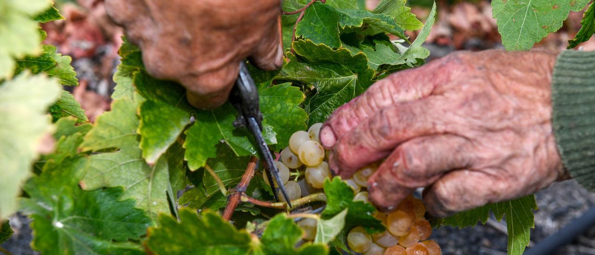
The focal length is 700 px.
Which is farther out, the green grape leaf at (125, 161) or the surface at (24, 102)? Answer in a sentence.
Seen from the camera, of the green grape leaf at (125, 161) and the surface at (24, 102) the further one is the green grape leaf at (125, 161).

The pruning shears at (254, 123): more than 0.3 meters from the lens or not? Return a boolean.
True

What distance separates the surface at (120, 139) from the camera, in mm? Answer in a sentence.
From the lens, the surface at (120, 139) is about 475 millimeters away.

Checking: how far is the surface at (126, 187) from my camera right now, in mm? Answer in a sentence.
Seen from the camera, the surface at (126, 187) lies at a depth of 486 millimeters.

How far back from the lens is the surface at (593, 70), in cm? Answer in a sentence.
The distance from the camera to the surface at (593, 70) is 49.0 centimeters.

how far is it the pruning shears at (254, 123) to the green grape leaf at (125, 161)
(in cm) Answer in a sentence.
The 3D distance between the pruning shears at (254, 123) and the green grape leaf at (125, 161) comes to 9.4 centimeters.

